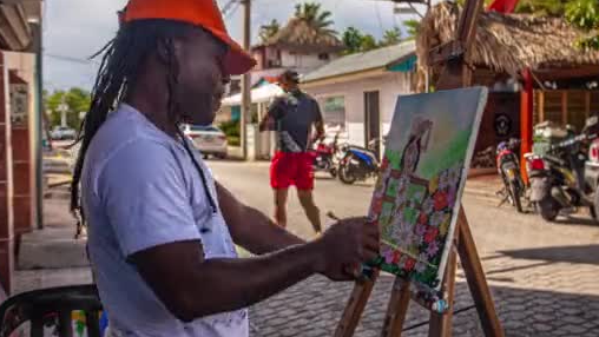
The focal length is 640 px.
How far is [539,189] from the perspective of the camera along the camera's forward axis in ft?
29.3

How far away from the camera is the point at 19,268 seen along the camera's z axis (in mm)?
6086

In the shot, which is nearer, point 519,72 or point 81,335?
point 81,335

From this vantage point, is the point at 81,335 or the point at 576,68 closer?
the point at 81,335

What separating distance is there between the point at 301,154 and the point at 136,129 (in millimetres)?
5845

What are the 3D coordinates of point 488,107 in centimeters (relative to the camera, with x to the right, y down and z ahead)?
(445, -143, 1523)

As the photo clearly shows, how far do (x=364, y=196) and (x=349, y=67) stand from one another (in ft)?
27.9

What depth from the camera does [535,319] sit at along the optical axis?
469 centimetres

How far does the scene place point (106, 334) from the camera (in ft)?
5.34

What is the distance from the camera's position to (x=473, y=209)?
10.5 meters

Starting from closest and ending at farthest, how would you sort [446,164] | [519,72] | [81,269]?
1. [446,164]
2. [81,269]
3. [519,72]

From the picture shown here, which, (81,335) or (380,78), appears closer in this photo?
(81,335)

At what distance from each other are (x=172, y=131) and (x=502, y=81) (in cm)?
1519

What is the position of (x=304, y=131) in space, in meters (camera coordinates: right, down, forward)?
(0.06, -0.42, 7.21)

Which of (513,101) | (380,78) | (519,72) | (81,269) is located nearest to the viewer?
(81,269)

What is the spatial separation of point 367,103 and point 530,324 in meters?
15.0

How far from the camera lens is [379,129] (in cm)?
1896

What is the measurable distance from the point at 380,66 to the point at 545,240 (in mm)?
9706

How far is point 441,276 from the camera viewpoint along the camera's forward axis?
2469 millimetres

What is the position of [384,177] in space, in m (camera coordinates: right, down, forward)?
(0.42, 0.04, 3.17)

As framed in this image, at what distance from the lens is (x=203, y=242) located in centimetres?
150

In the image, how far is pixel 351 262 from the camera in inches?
60.7

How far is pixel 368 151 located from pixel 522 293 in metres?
10.1
